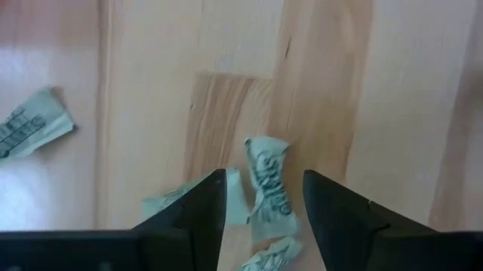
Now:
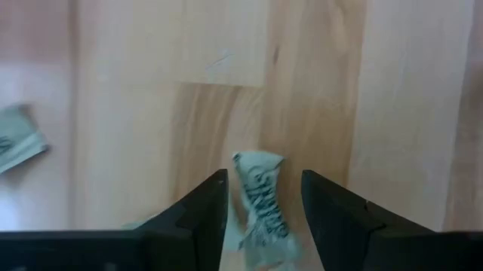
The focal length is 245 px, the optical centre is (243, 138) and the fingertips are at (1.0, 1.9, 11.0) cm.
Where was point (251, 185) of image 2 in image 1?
[260, 168]
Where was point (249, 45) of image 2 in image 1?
[262, 41]
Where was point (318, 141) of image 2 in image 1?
[322, 130]
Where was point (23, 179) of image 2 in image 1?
[53, 155]
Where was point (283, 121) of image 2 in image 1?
[290, 111]
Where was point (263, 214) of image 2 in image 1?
[269, 193]
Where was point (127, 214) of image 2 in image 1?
[145, 189]
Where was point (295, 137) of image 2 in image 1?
[301, 125]
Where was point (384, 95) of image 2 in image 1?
[385, 92]
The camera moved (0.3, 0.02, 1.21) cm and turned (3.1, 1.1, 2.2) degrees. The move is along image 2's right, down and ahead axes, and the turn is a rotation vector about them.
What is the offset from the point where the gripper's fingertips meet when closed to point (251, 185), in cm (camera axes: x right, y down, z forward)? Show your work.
Same point in image 1: (260, 168)
Lens distortion: small
Corrected for the turn = (260, 168) rotated by (-3.1, -1.1, -2.2) degrees = (257, 181)
Disparity in x = 257 − 251 = 6 px, too small to triangulate
Depth by eye ≈ 11.4 cm
Right of the camera = (x − centre x) × depth / focal length = (251 − 243) × 11.4 / 245 = 0.4 cm
Down from the camera = (y − centre y) × depth / focal length = (185 − 138) × 11.4 / 245 = 2.2 cm
Offset = (right, down, depth) − fingertips = (0.4, 2.2, 11.4) − (1.0, 1.9, 11.0) = (-0.6, 0.3, 0.4) cm
If I closed now, would that point be between the fingertips? yes
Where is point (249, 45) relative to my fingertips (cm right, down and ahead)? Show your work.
Same point in image 1: (262, 41)
Lens distortion: small, but there's too little parallax to triangulate reliably
Depth by eye ≈ 11.5 cm
Right of the camera = (x − centre x) × depth / focal length = (249 − 243) × 11.5 / 245 = 0.3 cm
Down from the camera = (y − centre y) × depth / focal length = (45 − 138) × 11.5 / 245 = -4.4 cm
Offset = (right, down, depth) − fingertips = (0.3, -4.4, 11.5) − (1.0, 1.9, 11.0) = (-0.7, -6.3, 0.5) cm
If I closed now, would that point be between the fingertips? no
